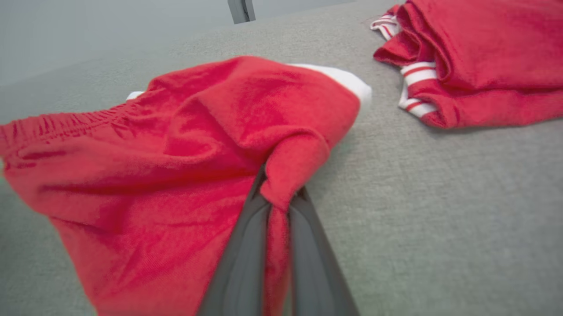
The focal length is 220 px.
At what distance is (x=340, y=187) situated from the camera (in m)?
0.120

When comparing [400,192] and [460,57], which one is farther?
[460,57]

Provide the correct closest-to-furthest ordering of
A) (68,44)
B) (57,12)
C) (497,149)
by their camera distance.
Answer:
1. (497,149)
2. (57,12)
3. (68,44)

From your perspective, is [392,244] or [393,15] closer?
[392,244]

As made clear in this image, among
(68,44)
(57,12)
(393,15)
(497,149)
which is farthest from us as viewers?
(68,44)

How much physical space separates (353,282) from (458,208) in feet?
0.212

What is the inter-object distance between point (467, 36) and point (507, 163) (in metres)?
0.090

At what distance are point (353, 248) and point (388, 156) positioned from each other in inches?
2.29

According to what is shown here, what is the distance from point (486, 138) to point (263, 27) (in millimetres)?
272

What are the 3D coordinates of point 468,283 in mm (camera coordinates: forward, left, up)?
(86, -78, -53)

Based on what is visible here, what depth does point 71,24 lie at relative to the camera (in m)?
0.590

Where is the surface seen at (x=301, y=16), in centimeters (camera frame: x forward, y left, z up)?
(29.5, -3.1, 19.1)

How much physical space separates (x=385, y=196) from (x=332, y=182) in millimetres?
28

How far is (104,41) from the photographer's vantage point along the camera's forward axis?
2.070 feet

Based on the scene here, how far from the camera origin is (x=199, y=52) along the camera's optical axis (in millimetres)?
266

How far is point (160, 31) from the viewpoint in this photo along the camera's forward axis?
61.6 cm

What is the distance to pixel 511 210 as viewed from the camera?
10.1 centimetres

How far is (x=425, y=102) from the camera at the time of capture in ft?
0.453

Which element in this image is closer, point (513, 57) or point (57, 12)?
point (513, 57)

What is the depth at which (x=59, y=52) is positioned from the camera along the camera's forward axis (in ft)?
2.128

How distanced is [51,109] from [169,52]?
0.152 metres

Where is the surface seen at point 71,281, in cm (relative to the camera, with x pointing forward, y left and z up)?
(11.4, 11.5, -7.0)

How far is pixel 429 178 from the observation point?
116 millimetres
